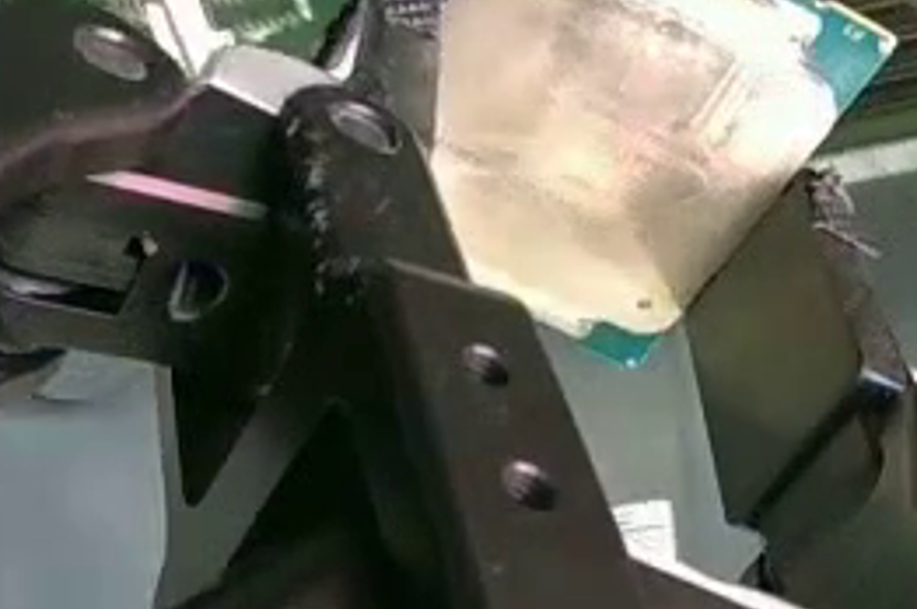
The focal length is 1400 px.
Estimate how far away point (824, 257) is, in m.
0.140
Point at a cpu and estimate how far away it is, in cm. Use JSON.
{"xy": [621, 106], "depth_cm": 14.5}
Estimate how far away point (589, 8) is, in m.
0.139
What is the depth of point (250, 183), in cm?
11.0
